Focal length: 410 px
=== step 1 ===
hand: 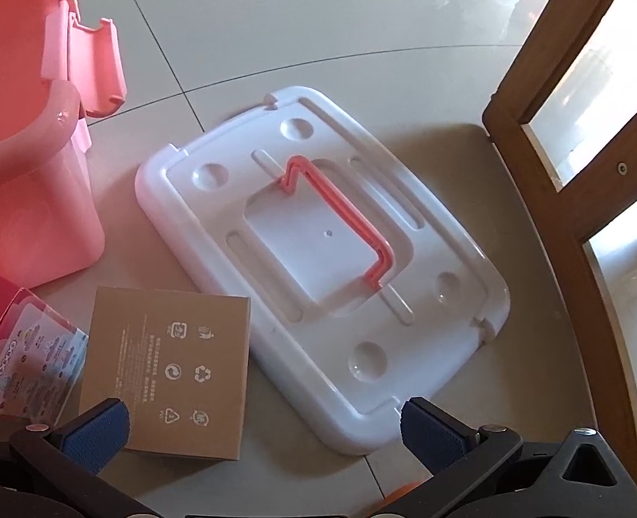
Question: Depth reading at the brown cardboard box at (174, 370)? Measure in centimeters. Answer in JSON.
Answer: {"answer_cm": 15.9}

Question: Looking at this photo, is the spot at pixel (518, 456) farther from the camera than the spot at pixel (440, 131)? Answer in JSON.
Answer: {"answer": false}

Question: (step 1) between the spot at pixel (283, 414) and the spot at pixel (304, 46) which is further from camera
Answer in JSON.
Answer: {"answer": "spot at pixel (304, 46)"}

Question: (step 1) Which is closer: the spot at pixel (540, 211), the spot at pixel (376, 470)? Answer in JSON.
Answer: {"answer": "spot at pixel (376, 470)"}

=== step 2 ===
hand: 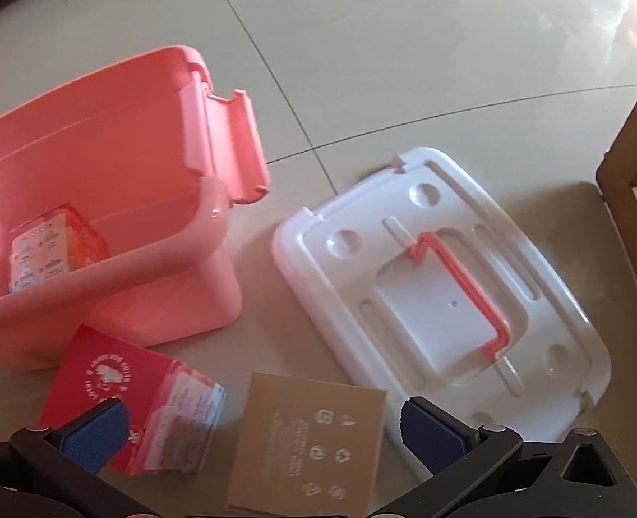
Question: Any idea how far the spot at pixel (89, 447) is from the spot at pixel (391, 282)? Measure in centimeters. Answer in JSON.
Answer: {"answer_cm": 26.7}

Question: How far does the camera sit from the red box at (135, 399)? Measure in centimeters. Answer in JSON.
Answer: {"answer_cm": 19.8}

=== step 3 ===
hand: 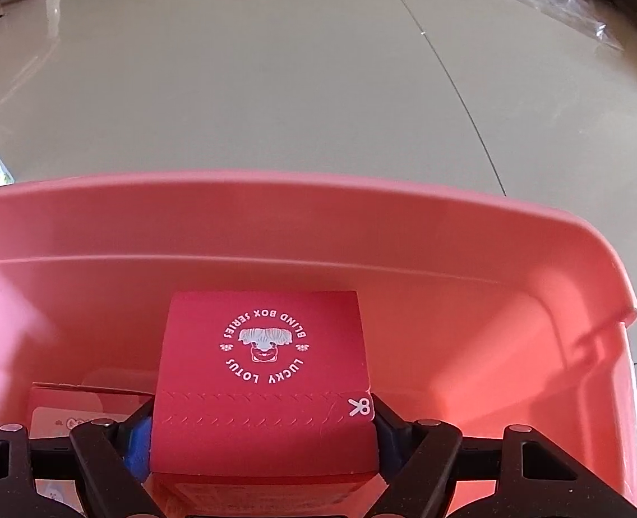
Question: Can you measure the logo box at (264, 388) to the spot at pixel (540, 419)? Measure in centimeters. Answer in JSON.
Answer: {"answer_cm": 10.8}

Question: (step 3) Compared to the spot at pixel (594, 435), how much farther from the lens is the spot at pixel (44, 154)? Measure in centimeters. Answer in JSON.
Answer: {"answer_cm": 24.6}

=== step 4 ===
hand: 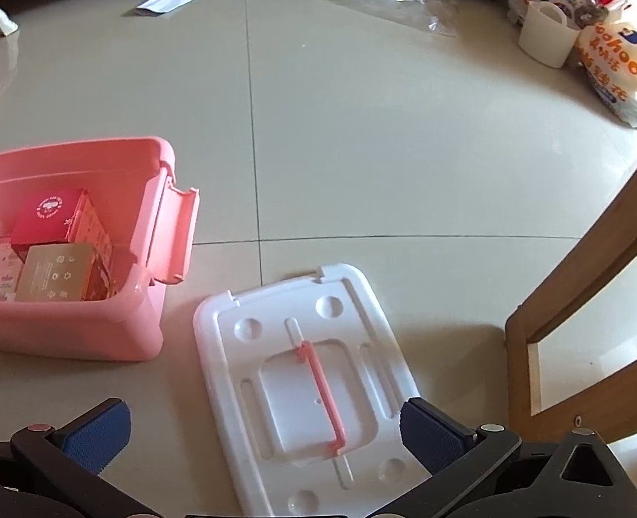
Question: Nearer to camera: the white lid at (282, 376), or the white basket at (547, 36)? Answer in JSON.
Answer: {"answer": "white lid"}

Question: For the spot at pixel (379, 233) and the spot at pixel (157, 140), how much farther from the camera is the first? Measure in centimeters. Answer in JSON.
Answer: {"answer_cm": 16.6}

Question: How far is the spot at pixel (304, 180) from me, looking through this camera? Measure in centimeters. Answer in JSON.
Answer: {"answer_cm": 55.6}

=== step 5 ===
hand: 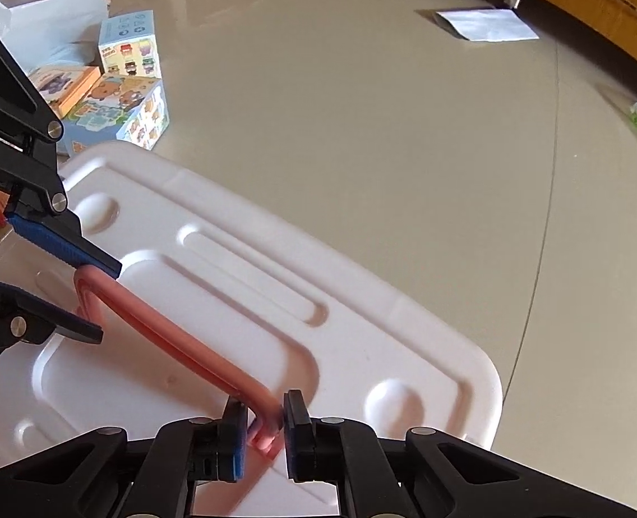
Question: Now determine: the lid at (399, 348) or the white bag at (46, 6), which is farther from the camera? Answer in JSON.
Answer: {"answer": "white bag"}

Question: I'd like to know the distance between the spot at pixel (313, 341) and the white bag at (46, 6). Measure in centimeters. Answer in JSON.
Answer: {"answer_cm": 68.9}

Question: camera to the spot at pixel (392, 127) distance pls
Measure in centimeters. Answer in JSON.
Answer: {"answer_cm": 51.6}

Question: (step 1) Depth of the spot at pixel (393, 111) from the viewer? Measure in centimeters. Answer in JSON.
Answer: {"answer_cm": 40.4}

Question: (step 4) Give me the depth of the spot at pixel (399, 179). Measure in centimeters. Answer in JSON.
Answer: {"answer_cm": 57.8}

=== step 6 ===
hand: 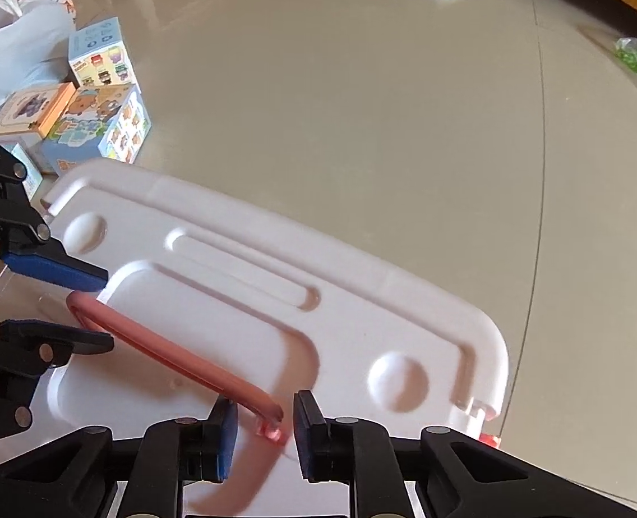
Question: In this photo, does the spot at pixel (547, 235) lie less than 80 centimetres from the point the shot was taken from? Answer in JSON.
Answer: {"answer": true}

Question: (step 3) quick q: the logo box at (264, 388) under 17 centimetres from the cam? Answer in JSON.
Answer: {"answer": true}

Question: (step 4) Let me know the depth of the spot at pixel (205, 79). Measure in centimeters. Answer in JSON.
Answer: {"answer_cm": 68.3}

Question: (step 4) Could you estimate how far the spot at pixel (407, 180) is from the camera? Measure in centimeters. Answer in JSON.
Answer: {"answer_cm": 57.8}

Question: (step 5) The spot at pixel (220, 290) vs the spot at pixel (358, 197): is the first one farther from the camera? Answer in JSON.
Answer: {"answer": false}

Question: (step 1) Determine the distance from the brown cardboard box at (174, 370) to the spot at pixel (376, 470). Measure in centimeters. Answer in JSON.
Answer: {"answer_cm": 16.9}

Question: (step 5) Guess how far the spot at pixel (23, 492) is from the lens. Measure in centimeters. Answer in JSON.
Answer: {"answer_cm": 5.0}

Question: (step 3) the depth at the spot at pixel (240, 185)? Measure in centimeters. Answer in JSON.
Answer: {"answer_cm": 12.3}

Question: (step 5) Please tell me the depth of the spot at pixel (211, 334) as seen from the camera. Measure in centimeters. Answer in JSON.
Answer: {"answer_cm": 17.2}

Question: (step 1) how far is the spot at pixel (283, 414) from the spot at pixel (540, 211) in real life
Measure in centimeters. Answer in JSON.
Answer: {"answer_cm": 29.4}

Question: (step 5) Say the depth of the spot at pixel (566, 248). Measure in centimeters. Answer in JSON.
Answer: {"answer_cm": 46.0}

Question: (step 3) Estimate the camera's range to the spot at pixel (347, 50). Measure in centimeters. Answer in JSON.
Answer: {"answer_cm": 45.9}

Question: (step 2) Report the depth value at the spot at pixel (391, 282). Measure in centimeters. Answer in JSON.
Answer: {"answer_cm": 32.8}

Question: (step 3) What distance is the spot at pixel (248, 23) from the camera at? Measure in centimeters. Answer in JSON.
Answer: {"answer_cm": 49.3}

